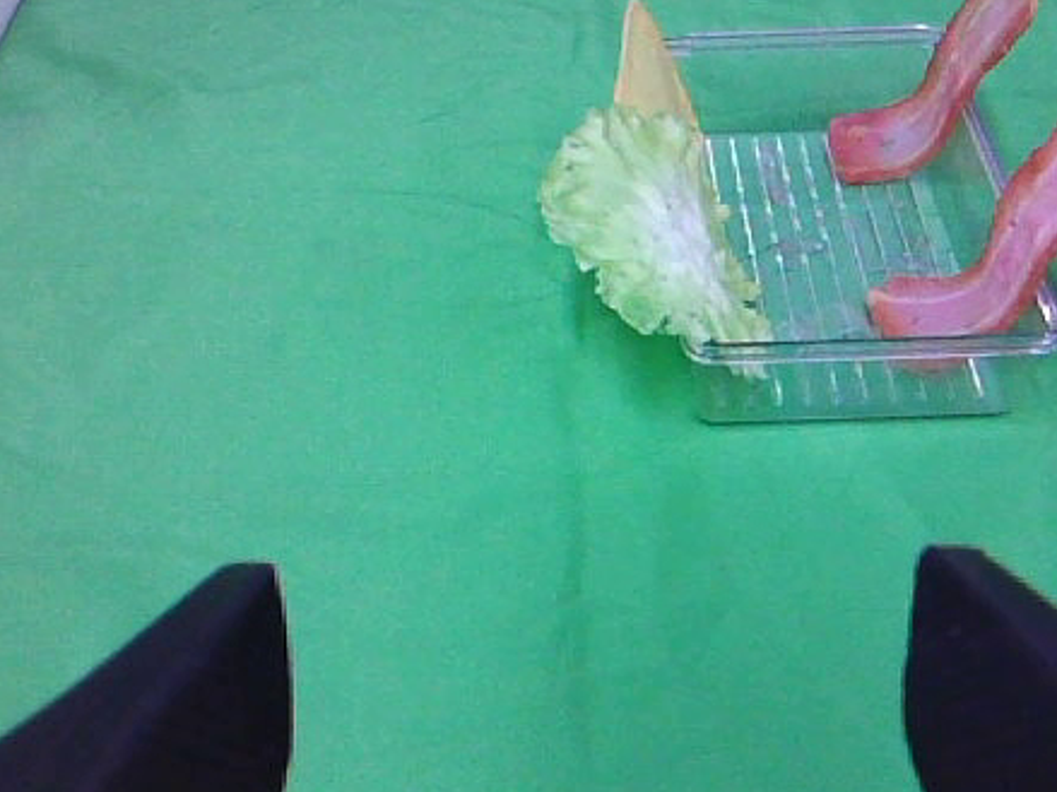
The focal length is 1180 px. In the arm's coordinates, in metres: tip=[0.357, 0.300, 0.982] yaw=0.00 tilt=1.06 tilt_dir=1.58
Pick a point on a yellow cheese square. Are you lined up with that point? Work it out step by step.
Yellow cheese square: at (651, 66)
Where the gripper would land if lowered straight down: below the image
Error right in the image ≈ 0.027 m
Error up in the image ≈ 0.340 m
Image right, in the arm's axes = (cos(yaw), sin(yaw)) = (cos(0.00), sin(0.00)) = (1.000, 0.000)
Image up, in the arm's axes = (-sin(yaw), cos(yaw)) = (0.000, 1.000)
Move = error right × image right + error up × image up = 0.027 × (1.000, 0.000) + 0.340 × (0.000, 1.000) = (0.027, 0.340) m
New position = tip + move = (0.357, 0.300) + (0.027, 0.340) = (0.384, 0.640) m
Length of the move = √(0.027² + 0.340²) = 0.341 m
Lined up (within 0.02 m)? 0.341 ≥ 0.02, so no
